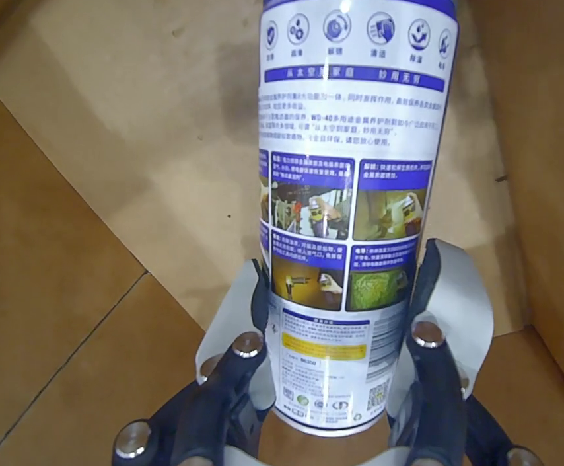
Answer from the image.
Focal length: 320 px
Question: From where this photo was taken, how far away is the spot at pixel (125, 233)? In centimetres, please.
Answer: Seen from the camera, the spot at pixel (125, 233) lies at a depth of 20.3 centimetres.

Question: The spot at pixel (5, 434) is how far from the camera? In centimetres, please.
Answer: The distance from the camera to the spot at pixel (5, 434) is 11.8 centimetres.

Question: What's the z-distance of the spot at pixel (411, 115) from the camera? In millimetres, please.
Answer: The spot at pixel (411, 115) lies at roughly 76 millimetres from the camera.

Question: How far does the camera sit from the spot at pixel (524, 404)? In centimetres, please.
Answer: The range from the camera to the spot at pixel (524, 404) is 15.2 centimetres.

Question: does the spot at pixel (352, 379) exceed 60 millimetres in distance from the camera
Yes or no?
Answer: Yes

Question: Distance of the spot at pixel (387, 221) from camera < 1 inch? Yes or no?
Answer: No

